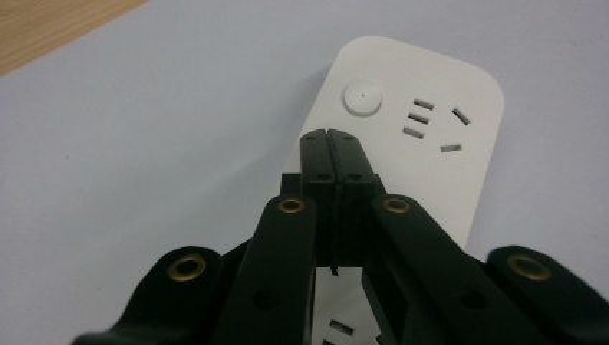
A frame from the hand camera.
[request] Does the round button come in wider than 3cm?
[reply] No
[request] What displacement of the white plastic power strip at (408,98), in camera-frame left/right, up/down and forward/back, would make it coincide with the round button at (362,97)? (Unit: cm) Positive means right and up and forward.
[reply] [-1.8, 0.0, 0.0]
